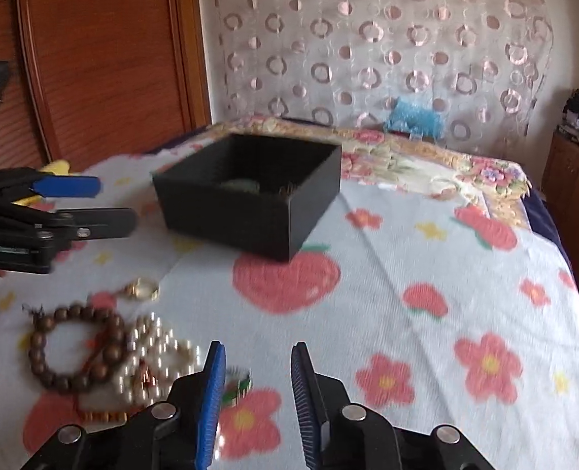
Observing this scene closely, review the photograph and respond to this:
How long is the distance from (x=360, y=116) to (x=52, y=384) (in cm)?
215.5

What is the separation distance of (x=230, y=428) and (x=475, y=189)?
1156 mm

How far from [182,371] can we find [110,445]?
102 mm

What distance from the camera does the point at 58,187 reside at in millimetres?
199

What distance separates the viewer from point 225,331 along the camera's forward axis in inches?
7.29

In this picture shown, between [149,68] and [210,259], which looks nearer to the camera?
[210,259]

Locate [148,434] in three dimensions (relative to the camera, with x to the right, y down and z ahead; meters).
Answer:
(-0.032, 0.045, 0.055)

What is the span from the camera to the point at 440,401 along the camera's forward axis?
14.1 centimetres

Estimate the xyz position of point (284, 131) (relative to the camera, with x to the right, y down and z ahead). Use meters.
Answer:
(-0.014, -0.478, 1.383)

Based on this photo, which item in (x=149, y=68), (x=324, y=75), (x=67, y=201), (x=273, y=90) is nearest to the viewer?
(x=67, y=201)

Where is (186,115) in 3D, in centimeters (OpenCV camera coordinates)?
(-46.7, -58.0, 135.2)

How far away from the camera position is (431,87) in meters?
1.70

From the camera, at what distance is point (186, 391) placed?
7.6 centimetres

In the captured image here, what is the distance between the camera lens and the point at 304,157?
309mm

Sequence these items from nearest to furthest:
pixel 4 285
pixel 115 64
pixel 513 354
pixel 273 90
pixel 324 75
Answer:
pixel 513 354
pixel 4 285
pixel 115 64
pixel 324 75
pixel 273 90

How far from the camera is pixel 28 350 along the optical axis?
6.27 inches

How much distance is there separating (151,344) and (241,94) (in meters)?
2.33

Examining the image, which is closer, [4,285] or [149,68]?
[4,285]

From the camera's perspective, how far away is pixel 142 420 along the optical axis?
60mm

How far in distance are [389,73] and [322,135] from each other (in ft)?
2.90

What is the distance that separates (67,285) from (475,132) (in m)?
2.15

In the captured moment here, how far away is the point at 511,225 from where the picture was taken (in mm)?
290

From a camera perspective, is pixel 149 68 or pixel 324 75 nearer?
pixel 149 68
